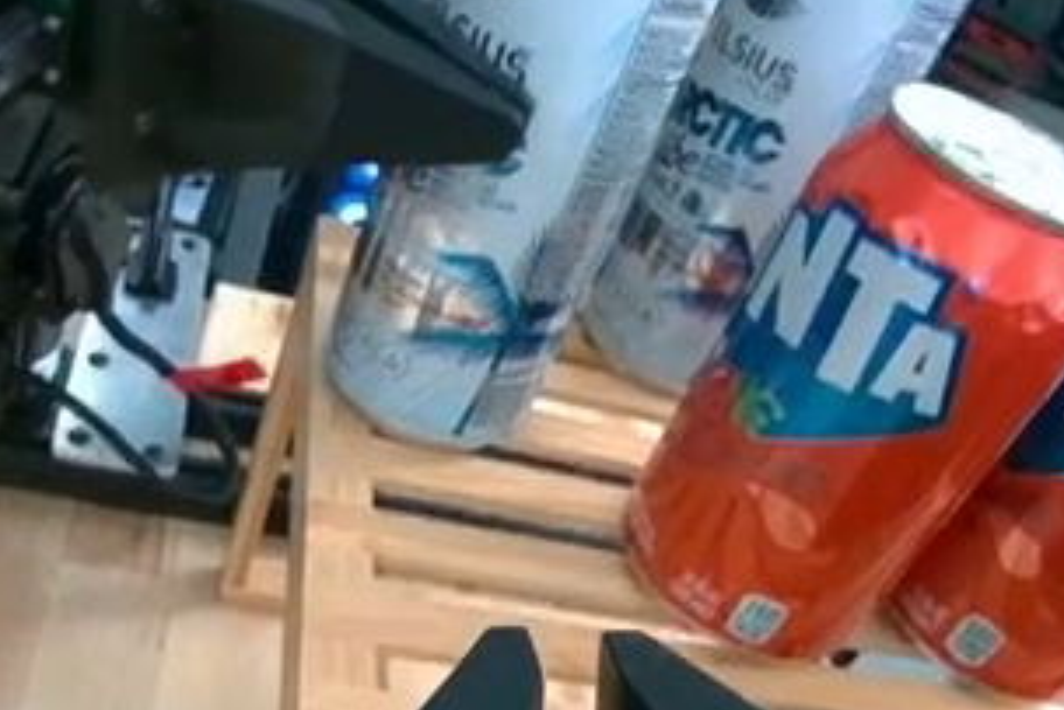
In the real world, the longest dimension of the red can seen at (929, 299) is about 4.9 inches.
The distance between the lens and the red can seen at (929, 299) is 8.2 inches.
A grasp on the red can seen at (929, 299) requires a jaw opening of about 2.3 inches.
